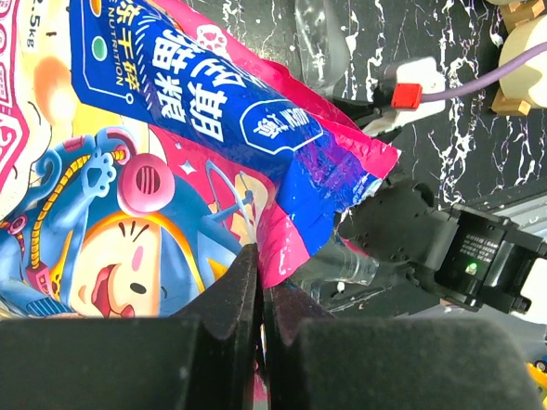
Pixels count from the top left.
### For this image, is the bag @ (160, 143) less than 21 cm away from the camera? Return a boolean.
True

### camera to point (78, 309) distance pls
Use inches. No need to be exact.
6 in

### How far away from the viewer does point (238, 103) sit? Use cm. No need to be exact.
12 cm

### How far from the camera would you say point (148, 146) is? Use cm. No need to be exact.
15 cm

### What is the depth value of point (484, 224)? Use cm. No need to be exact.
30 cm

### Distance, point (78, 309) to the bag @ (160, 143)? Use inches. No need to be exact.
3 in

